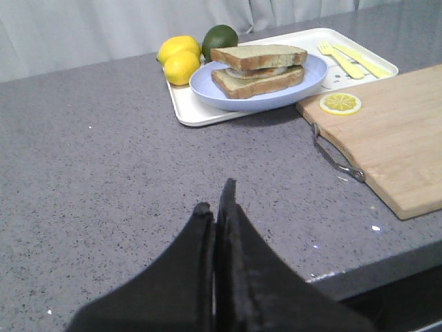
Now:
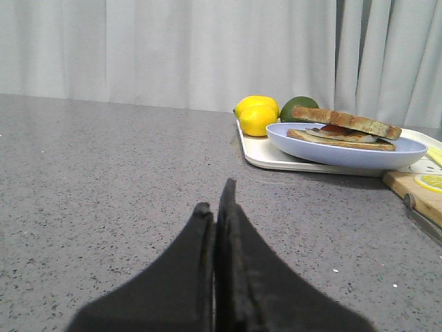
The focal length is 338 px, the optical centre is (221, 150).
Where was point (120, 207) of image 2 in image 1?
[83, 215]
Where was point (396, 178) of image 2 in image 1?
[305, 107]
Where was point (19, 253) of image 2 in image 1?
[20, 288]
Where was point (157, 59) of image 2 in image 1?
[61, 19]
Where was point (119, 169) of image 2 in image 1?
[70, 170]
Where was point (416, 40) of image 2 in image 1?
out of view
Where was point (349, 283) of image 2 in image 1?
[269, 230]
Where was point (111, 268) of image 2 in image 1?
[94, 277]
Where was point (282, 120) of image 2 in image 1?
[205, 58]
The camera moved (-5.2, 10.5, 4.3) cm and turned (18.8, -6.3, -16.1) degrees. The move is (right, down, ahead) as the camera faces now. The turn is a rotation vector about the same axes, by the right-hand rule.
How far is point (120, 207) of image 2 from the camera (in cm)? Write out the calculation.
In image 1: (83, 215)
Lens distortion: small
With the camera's turn undone = (83, 215) rotated by (-18.8, 6.3, 16.1) degrees = (83, 294)
Shift in y = 294 − 207 = 87 px
Pixels from centre = 294 − 150 = 144 px
Depth = (focal length × move down − pixels from centre × move ahead) ÷ shift = (338 × 10.5 − 144 × 4.3) ÷ 87 = (3549 − 619.2) ÷ 87 = 2929.8 ÷ 87 = 33.7 cm
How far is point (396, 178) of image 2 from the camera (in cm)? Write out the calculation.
In image 1: (305, 107)
Lens distortion: small
With the camera's turn undone = (305, 107) rotated by (-18.8, 6.3, 16.1) degrees = (341, 251)
Shift in y = 251 − 178 = 73 px
Pixels from centre = 251 − 150 = 101 px
Depth = (focal length × move down − pixels from centre × move ahead) ÷ shift = (338 × 10.5 − 101 × 4.3) ÷ 73 = (3549 − 434.3) ÷ 73 = 3114.7 ÷ 73 = 42.7 cm
